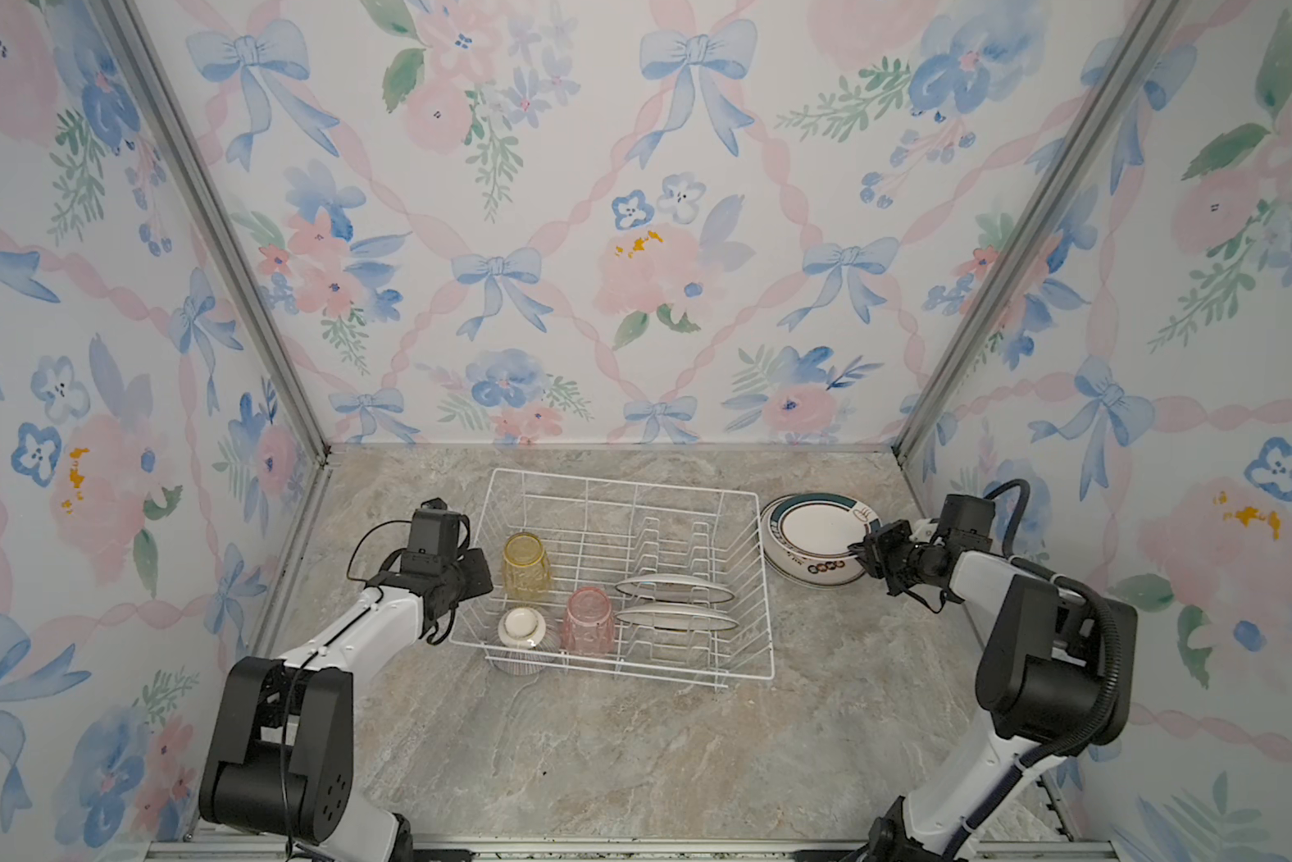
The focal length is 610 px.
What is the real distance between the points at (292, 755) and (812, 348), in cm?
101.6
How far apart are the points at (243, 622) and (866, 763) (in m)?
0.97
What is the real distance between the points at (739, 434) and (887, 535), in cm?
41.7
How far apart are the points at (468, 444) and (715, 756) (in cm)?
74.9
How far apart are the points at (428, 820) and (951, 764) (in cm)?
61.9
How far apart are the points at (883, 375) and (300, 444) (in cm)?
112.2
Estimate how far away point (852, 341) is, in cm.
107.8
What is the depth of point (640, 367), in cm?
111.9
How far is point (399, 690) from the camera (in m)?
0.91
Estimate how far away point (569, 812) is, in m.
0.81
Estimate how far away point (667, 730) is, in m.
0.88
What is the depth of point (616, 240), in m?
0.95
